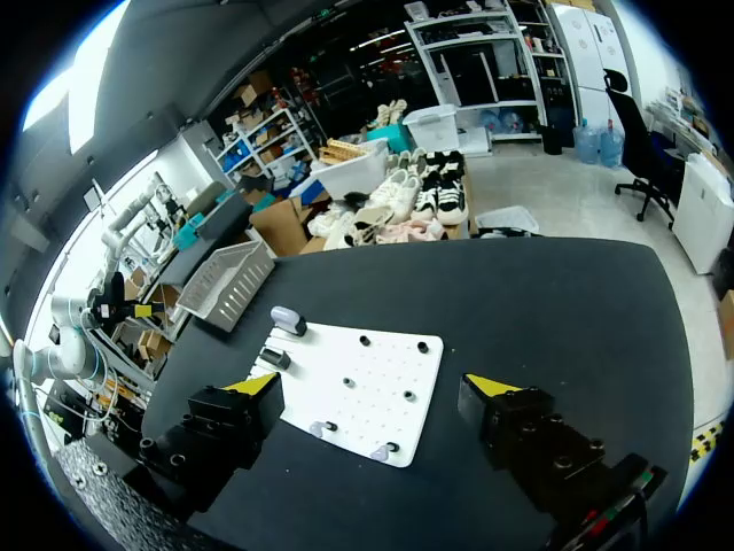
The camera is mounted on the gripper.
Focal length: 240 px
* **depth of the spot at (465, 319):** 291 millimeters
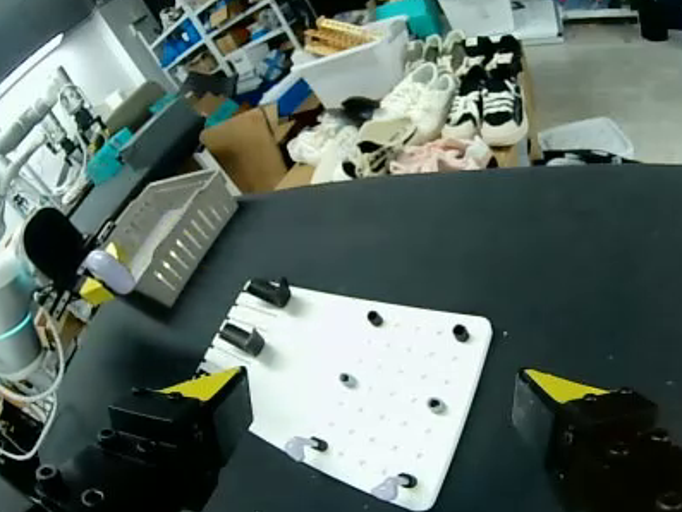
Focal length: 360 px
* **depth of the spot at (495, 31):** 1074 millimeters
